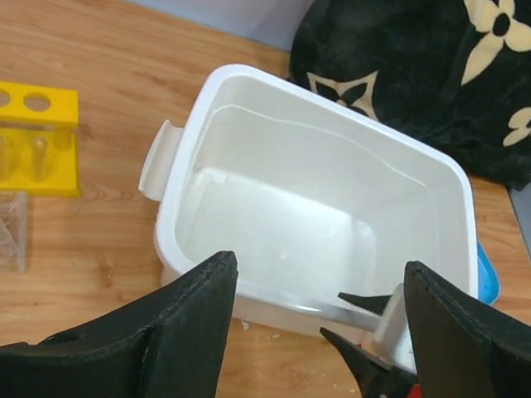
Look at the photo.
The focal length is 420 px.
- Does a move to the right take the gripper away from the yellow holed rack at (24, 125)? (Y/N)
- Y
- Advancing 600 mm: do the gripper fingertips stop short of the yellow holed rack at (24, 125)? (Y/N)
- N
